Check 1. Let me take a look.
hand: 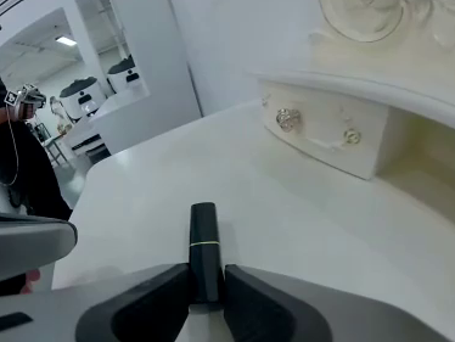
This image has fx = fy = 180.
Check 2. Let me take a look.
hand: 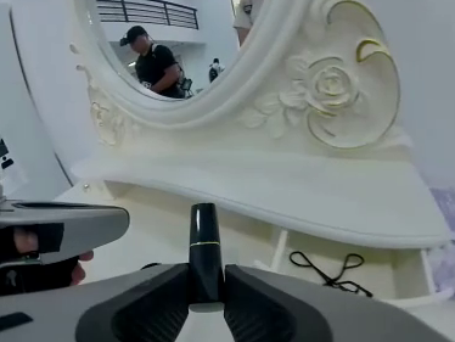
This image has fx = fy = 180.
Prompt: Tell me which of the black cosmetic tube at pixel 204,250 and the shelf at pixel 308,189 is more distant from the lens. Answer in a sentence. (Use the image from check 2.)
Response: My answer is the shelf.

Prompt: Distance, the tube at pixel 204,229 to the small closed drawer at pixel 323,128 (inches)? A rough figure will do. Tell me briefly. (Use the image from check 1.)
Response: Looks like 5 inches.

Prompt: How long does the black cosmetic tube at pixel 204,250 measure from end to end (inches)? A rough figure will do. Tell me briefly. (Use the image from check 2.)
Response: Around 3 inches long.

